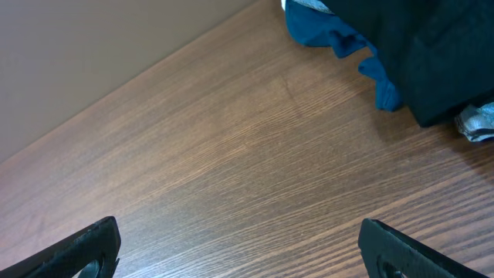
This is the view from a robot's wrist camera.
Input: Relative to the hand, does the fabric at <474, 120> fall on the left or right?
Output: Right.
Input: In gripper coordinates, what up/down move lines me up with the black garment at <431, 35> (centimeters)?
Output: Up: 6.4 cm.
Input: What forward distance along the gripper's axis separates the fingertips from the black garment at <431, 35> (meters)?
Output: 0.135 m.
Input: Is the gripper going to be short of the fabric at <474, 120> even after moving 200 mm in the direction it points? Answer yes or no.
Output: No.
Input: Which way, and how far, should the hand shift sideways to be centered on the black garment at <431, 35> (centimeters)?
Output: Right: 14.2 cm.
